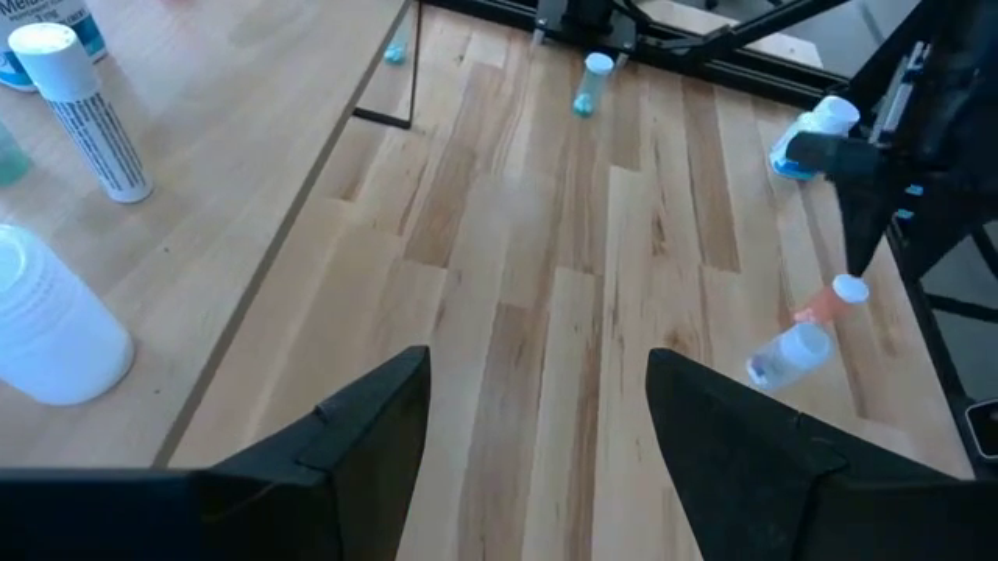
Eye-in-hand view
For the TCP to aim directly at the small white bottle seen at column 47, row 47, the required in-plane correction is 16 centimetres left and 7 centimetres up.
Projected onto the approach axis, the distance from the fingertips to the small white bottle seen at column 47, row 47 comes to 8 centimetres.
